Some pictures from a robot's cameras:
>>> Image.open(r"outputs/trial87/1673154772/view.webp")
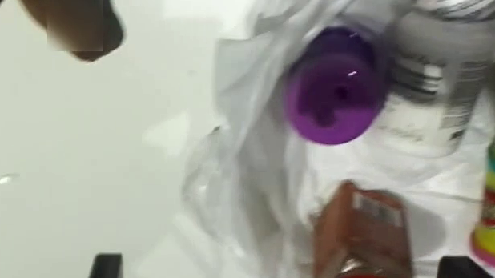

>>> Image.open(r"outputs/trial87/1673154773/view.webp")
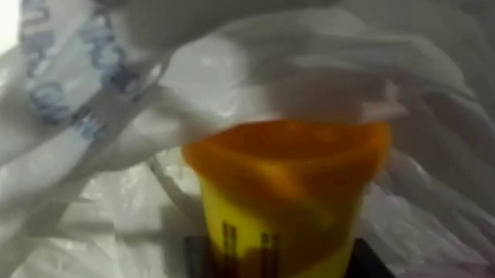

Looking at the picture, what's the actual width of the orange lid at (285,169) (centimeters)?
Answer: Maybe 1.8 cm.
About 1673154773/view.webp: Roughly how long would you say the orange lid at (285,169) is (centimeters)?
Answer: It's about 4.4 cm long.
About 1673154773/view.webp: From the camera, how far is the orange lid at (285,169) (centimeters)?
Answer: 12.6 cm or so.
